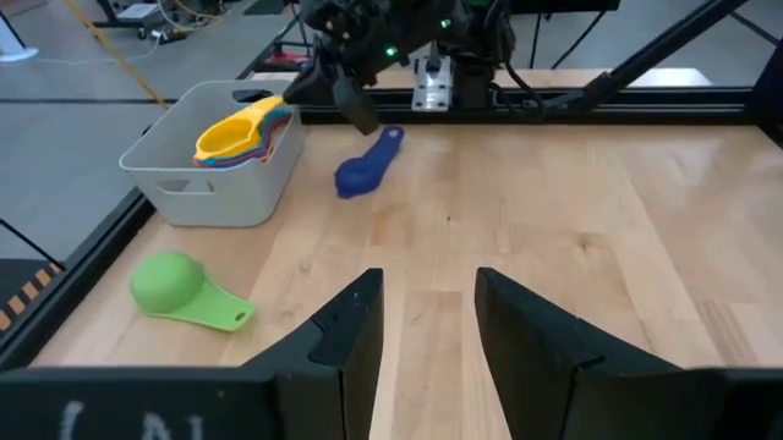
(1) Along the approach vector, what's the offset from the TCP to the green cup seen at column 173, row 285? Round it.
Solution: 21 cm
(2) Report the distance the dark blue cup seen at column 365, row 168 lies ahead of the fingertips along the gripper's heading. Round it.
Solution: 35 cm
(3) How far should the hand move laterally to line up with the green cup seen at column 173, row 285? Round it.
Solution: Left: 20 cm
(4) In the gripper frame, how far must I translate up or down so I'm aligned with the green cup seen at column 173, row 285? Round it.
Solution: Down: 11 cm
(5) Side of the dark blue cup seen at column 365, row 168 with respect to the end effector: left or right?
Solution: Left
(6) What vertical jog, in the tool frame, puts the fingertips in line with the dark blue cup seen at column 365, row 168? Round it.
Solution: Down: 4 cm
